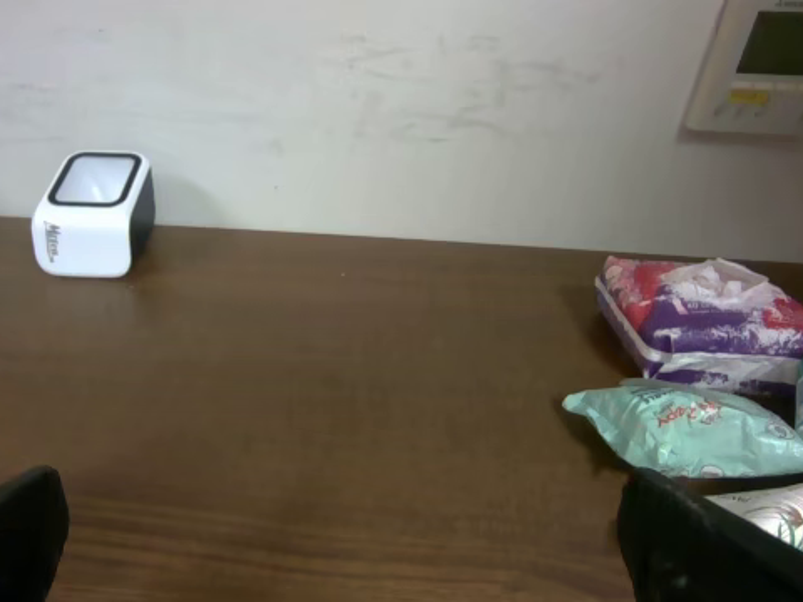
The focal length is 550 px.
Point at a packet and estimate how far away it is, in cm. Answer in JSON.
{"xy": [686, 432], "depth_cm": 31.2}
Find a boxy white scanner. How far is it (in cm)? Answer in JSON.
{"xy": [92, 223], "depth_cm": 49.5}
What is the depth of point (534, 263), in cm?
59.8
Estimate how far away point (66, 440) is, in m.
0.34
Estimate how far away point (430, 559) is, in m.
0.28
